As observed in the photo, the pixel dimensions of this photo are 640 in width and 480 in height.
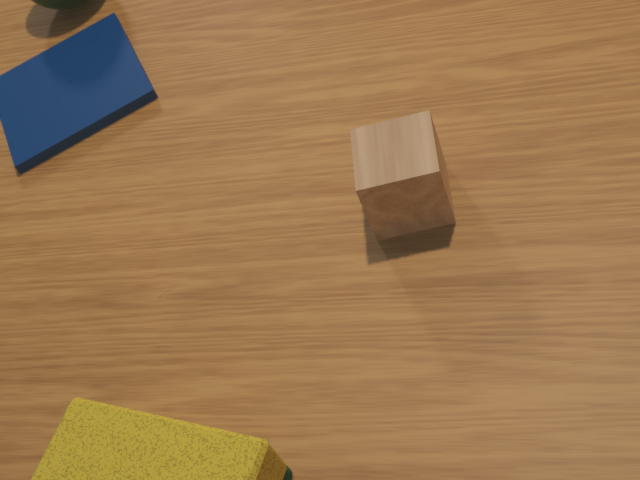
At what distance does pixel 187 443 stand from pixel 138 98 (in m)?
0.236

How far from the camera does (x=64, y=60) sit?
1.829ft

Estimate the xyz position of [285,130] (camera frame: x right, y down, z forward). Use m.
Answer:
(-0.018, -0.056, 0.472)

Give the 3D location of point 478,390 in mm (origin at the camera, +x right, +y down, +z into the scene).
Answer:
(61, 58, 355)

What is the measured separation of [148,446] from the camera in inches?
13.73

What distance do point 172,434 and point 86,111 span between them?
0.239 meters

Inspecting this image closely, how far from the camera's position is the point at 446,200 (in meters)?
0.393

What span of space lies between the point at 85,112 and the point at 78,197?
0.058 meters

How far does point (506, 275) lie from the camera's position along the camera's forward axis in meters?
0.381

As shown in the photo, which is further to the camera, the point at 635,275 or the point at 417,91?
the point at 417,91

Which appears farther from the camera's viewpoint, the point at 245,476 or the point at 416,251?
the point at 416,251

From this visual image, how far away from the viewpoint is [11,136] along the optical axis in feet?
1.735

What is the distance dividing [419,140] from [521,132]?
61 millimetres

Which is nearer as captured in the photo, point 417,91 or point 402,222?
point 402,222

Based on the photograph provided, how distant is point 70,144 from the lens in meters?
0.517

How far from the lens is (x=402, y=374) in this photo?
0.369 meters

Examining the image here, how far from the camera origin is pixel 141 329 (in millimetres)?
424
